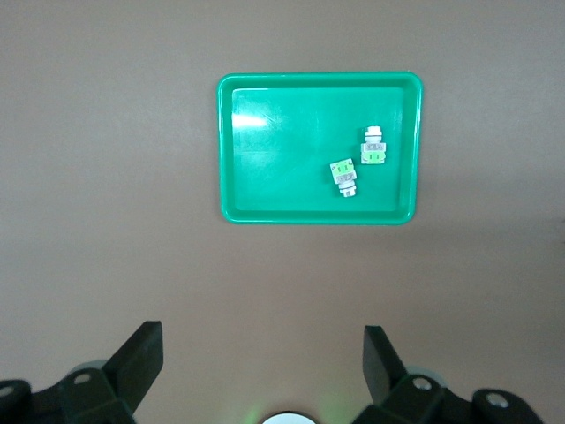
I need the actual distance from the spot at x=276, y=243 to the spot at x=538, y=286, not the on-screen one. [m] about 0.497 m
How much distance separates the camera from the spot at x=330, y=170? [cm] about 60.5 cm
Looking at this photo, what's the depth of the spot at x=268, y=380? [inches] about 27.4 in
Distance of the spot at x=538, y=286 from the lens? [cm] about 63.6 cm
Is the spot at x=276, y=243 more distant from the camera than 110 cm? no
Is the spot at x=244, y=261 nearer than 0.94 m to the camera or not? yes
